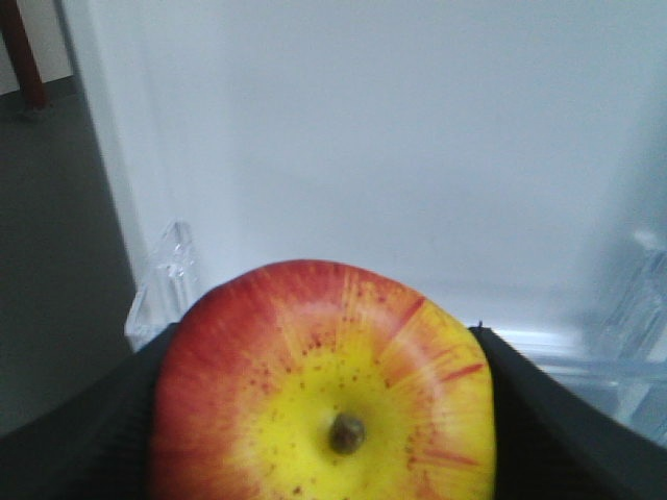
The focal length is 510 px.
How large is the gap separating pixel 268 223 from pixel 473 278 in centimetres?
12.7

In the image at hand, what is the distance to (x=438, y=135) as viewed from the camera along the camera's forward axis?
25.5 cm

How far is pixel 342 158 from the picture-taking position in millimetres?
267

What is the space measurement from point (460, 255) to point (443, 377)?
22.9 centimetres

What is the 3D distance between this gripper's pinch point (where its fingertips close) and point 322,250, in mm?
202

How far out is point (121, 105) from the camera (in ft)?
0.76

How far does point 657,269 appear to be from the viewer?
10.71 inches

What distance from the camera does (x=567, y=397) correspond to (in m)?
0.08

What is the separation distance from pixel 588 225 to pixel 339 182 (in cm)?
13.6

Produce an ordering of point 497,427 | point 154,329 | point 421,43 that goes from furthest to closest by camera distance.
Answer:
1. point 154,329
2. point 421,43
3. point 497,427

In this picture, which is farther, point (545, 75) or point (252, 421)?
point (545, 75)

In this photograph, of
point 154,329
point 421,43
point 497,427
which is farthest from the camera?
point 154,329

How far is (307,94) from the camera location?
0.802 feet

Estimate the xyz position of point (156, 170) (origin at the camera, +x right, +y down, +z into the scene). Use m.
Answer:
(-0.088, -0.033, 0.259)

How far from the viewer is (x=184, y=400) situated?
0.270 ft

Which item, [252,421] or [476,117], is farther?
[476,117]

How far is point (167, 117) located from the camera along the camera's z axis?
24.7cm

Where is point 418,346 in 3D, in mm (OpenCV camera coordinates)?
(15, 19, 89)

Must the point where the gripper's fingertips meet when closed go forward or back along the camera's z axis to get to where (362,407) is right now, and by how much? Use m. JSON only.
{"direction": "back", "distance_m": 0.033}

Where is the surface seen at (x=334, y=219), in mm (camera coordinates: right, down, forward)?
(1, -9, 303)

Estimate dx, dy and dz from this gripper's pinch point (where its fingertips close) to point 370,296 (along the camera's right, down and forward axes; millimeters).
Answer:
(7, -19, -26)

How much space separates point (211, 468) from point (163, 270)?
0.717ft

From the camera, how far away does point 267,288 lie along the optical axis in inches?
3.73

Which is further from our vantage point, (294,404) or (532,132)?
(532,132)

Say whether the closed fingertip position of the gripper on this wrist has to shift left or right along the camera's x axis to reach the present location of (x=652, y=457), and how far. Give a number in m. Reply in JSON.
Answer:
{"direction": "right", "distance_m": 0.042}

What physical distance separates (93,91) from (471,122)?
0.17 meters

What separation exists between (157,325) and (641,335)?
0.861 ft
